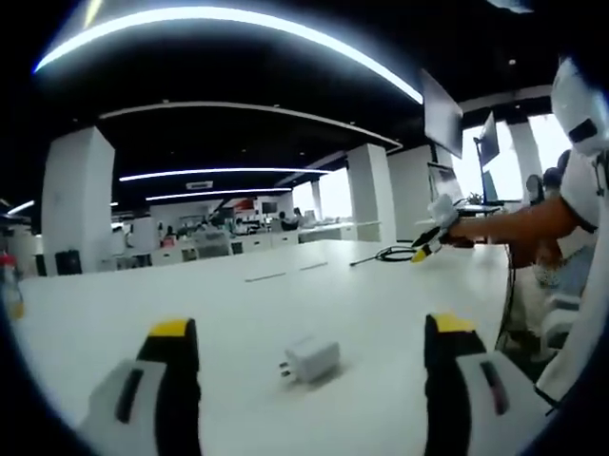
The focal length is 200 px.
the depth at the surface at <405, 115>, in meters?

3.276 m

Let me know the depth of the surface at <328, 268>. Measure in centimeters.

63.7 cm

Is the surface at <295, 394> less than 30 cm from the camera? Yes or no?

Yes

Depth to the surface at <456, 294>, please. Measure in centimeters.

27.9 cm

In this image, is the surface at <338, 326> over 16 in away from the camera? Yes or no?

No

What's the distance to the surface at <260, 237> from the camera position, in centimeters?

274.2 cm

